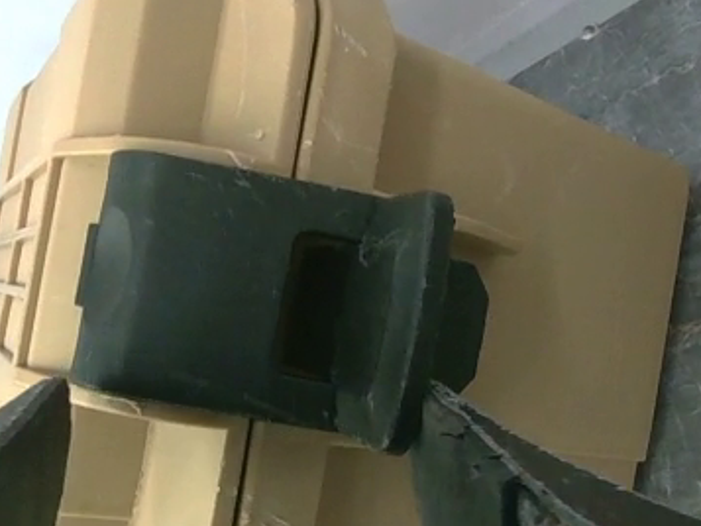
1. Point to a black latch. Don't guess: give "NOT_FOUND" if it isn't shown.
(269, 297)
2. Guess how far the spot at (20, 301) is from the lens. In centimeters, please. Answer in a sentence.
The camera's distance to the spot at (20, 301) comes out to 19.6 cm.
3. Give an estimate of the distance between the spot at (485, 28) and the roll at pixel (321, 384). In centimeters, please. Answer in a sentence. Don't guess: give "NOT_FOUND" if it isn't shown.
NOT_FOUND
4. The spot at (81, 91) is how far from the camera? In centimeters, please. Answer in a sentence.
The camera's distance to the spot at (81, 91) comes out to 17.8 cm.
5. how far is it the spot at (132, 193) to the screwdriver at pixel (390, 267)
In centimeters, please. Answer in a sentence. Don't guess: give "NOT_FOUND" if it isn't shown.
NOT_FOUND
